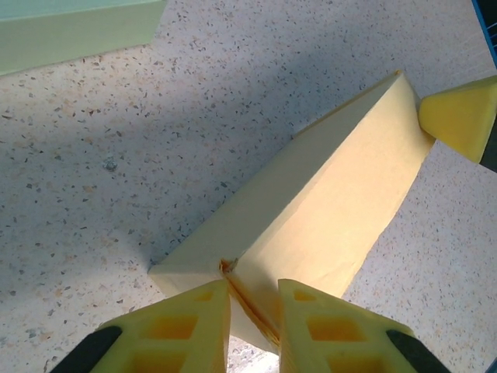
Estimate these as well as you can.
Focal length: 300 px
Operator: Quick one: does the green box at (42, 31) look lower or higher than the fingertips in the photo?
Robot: higher
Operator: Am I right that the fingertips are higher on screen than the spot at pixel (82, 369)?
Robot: yes
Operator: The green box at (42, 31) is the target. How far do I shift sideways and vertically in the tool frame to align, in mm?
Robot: left: 100 millimeters and up: 74 millimeters
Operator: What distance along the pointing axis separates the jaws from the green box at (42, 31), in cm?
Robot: 9.0 centimeters
